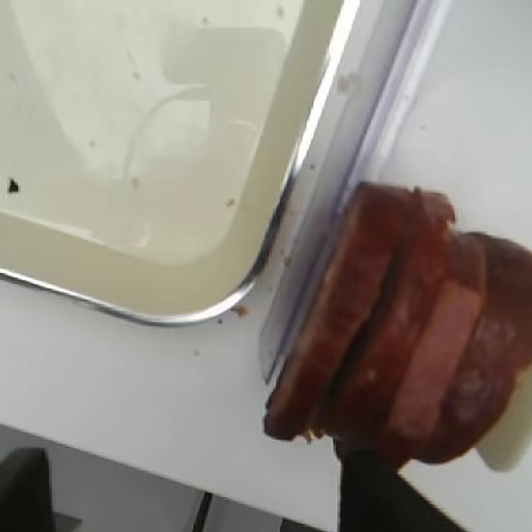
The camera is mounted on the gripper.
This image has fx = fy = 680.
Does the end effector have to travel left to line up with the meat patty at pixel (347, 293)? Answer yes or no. no
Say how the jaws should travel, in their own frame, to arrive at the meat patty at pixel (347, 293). right by 3.0 centimetres, up by 2.9 centimetres, forward by 2.8 centimetres
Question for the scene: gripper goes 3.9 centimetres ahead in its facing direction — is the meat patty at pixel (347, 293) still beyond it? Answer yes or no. no
